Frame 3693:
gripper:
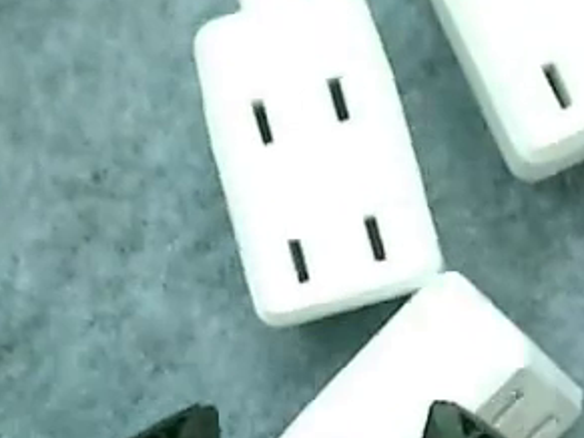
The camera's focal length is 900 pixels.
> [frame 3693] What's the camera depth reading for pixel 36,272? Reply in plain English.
The z-distance from the camera to pixel 36,272 is 5.8 inches.
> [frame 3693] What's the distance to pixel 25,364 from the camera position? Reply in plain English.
The image puts pixel 25,364 at a depth of 5.9 inches.
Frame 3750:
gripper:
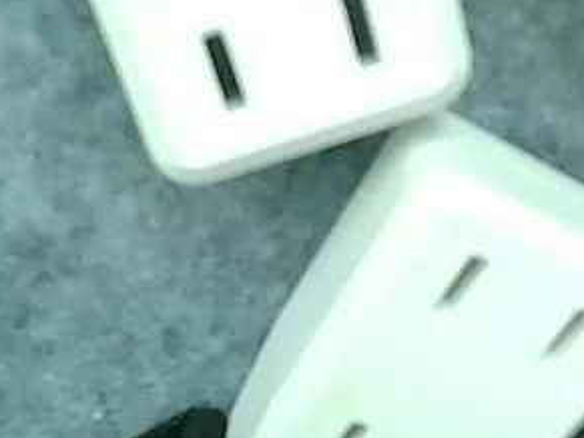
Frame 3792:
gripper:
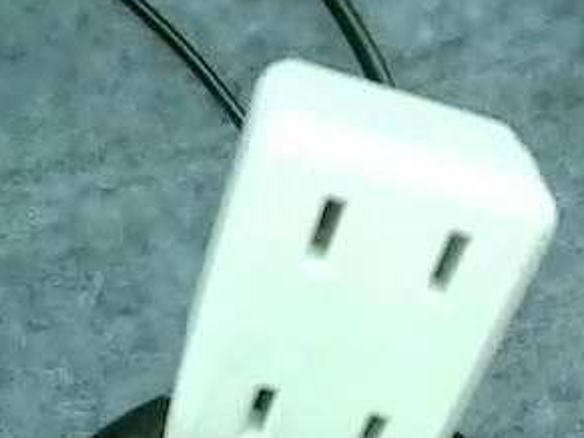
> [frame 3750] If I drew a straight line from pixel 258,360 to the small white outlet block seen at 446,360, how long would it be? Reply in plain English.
As the crow flies, pixel 258,360 to the small white outlet block seen at 446,360 is 1.1 inches.
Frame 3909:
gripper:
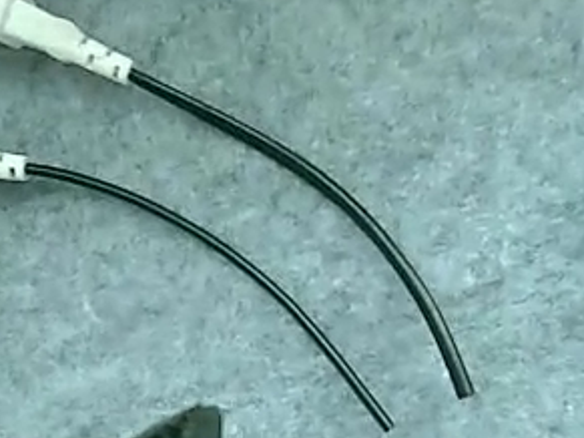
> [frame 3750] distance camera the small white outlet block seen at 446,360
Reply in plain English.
The small white outlet block seen at 446,360 sits 3.4 inches from the camera.
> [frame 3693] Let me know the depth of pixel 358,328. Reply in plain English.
The depth of pixel 358,328 is 5.6 inches.
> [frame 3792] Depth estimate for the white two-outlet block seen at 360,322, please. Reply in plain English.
Looking through the camera, the white two-outlet block seen at 360,322 is about 3.8 inches away.
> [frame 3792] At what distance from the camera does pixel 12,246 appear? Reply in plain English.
The scene depth at pixel 12,246 is 8.4 inches.
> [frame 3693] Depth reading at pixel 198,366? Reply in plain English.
Seen from the camera, pixel 198,366 lies at a depth of 5.7 inches.
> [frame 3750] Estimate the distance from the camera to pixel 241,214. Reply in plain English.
Measured from the camera, pixel 241,214 is 4.1 inches away.
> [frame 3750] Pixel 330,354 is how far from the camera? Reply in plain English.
The distance between the lens and pixel 330,354 is 3.5 inches.
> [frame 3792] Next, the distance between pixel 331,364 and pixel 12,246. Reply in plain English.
The actual distance between pixel 331,364 and pixel 12,246 is close to 5.3 inches.
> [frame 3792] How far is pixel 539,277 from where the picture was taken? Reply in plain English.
Along the camera's viewing axis, pixel 539,277 is 8.3 inches out.
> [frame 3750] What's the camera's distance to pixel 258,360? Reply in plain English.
Along the camera's viewing axis, pixel 258,360 is 4.3 inches out.
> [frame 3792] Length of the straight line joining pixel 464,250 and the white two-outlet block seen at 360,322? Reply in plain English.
Going straight from pixel 464,250 to the white two-outlet block seen at 360,322 covers 0.5 inches.
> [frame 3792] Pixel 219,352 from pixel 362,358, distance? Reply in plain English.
Between pixel 219,352 and pixel 362,358, the distance is 0.6 inches.
